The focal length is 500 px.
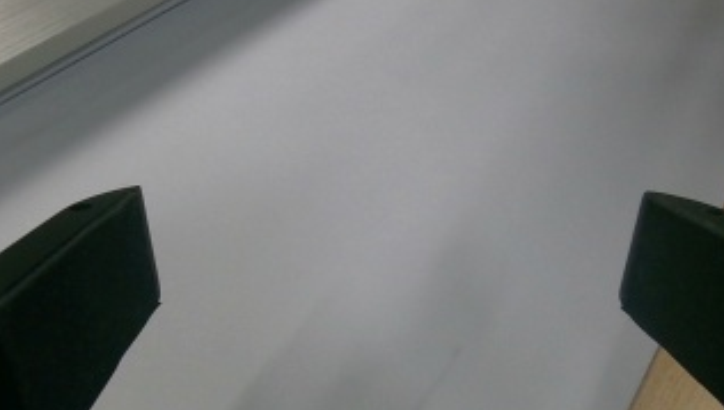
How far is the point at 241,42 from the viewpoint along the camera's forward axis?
0.224 meters

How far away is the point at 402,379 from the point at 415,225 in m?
0.052

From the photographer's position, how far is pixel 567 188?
0.591ft

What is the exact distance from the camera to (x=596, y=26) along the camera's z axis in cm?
24.3

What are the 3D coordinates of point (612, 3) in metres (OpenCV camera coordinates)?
(0.127, -0.102, 0.255)

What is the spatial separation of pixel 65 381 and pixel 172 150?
12.7 cm

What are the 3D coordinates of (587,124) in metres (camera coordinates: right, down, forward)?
(0.090, -0.032, 0.201)

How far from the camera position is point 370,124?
0.196m

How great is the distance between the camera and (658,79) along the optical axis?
220mm

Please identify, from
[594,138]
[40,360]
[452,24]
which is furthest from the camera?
[452,24]

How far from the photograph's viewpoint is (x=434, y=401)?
0.132 metres

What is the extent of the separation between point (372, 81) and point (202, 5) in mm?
96

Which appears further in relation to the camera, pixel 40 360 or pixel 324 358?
pixel 324 358

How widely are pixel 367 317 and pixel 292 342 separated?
23mm

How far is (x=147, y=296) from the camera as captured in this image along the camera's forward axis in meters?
0.092

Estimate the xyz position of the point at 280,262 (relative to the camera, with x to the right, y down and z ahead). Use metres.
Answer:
(-0.026, 0.018, 0.157)

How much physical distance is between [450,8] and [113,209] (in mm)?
209

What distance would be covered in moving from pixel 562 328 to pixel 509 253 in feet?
0.094

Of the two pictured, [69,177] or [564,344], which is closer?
[564,344]

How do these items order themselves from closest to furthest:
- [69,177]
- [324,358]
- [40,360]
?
1. [40,360]
2. [324,358]
3. [69,177]

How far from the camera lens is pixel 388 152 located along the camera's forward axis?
0.614 ft

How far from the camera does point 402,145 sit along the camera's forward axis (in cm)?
19.0

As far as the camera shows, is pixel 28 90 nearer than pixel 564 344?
No
